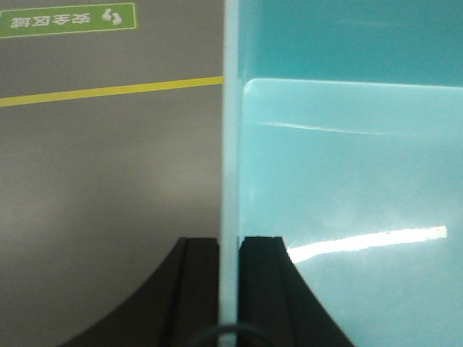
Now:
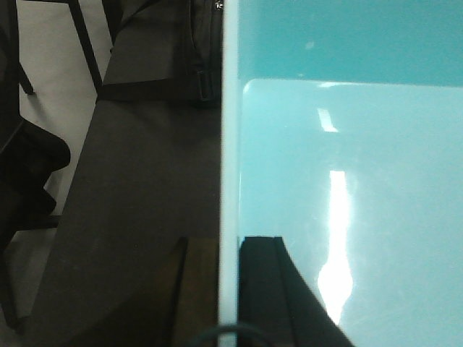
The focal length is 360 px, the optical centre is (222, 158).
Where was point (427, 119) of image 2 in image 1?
[419, 104]
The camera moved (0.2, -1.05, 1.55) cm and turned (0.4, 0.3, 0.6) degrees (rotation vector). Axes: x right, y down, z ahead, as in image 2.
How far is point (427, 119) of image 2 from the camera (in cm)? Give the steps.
In image 1: (419, 104)
Lens distortion: small
Without the rotation = (419, 104) rotated by (-0.4, -0.3, -0.6) degrees = (416, 105)
Shift in y = 105 - 119 = -14 px
Pixels from centre = 105 - 158 = -53 px
Depth = (focal length · move down - pixels from centre · move ahead) / shift = (360 · (-1.05) - (-53) · 1.55) / (-14) = (-378 - (-82.15)) / (-14) = -295.85 / (-14) = 21.1 cm
